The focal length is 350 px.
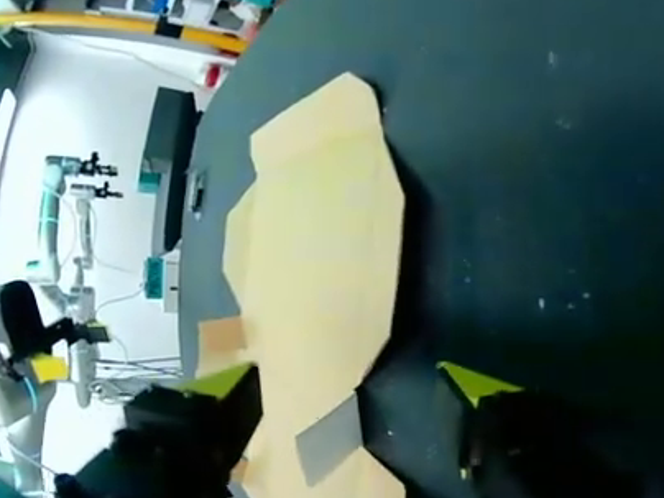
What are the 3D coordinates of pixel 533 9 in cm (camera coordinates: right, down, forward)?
(8.3, -9.9, 9.9)

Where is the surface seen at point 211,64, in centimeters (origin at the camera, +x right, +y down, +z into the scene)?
(-131.0, -195.1, 314.4)

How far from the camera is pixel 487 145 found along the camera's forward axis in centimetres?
12.4

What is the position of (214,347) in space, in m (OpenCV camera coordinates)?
(-0.120, 0.101, 0.327)

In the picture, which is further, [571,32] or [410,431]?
[410,431]

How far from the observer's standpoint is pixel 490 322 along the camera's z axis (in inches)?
4.64

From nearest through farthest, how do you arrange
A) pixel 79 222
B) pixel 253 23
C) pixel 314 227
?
1. pixel 314 227
2. pixel 79 222
3. pixel 253 23

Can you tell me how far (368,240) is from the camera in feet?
0.583

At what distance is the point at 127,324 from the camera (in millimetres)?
2693

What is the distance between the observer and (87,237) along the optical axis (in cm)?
188.3

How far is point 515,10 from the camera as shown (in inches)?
4.19

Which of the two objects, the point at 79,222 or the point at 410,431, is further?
the point at 79,222

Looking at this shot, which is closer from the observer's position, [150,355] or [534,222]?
[534,222]

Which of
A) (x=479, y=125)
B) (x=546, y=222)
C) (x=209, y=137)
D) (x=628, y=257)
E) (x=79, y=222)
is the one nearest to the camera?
(x=628, y=257)

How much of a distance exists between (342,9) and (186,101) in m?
1.310

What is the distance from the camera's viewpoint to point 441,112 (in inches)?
5.69

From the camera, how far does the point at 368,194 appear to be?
181 millimetres

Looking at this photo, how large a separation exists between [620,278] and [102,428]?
3776 mm

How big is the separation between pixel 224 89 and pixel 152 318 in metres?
2.835

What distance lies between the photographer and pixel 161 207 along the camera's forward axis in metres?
1.463

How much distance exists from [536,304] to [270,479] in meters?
0.306

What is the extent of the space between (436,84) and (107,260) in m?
3.236

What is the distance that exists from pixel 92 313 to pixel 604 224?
2042 millimetres
